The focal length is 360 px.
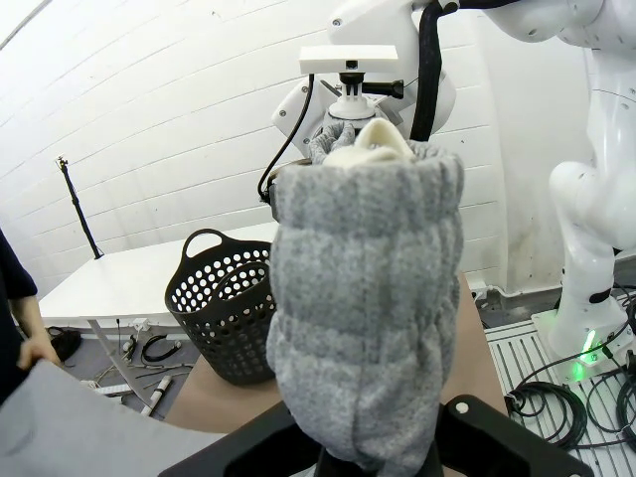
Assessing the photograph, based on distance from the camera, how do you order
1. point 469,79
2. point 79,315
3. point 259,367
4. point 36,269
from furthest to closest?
point 36,269
point 469,79
point 79,315
point 259,367

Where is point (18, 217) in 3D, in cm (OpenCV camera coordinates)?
(-234.2, -20.6, 212.4)

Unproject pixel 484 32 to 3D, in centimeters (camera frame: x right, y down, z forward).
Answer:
(74.0, -93.2, 127.5)

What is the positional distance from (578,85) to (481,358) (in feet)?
5.054

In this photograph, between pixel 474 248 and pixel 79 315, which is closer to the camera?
pixel 79 315

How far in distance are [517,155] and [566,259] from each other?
3.723 ft

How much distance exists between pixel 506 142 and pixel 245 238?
124.1 centimetres

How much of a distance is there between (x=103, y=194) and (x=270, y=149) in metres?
1.128

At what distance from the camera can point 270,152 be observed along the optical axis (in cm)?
168.8

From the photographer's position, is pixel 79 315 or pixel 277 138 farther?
pixel 277 138

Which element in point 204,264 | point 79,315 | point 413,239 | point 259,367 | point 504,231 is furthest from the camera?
point 504,231

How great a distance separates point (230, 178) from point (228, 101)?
387 mm

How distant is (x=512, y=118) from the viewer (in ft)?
4.669

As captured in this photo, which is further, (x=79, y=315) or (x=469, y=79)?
(x=469, y=79)

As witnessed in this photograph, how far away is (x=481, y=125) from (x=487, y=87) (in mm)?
181

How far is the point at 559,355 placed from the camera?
0.605 metres

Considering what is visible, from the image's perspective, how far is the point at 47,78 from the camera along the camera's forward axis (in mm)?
1623

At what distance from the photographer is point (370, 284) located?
0.210 ft

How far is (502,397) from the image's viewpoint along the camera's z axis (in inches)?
18.05

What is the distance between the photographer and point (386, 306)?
6.6cm

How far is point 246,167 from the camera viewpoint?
1.733 metres

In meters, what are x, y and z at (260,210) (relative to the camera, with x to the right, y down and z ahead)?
(-0.283, -0.168, 1.803)

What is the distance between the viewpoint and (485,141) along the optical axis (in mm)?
1497
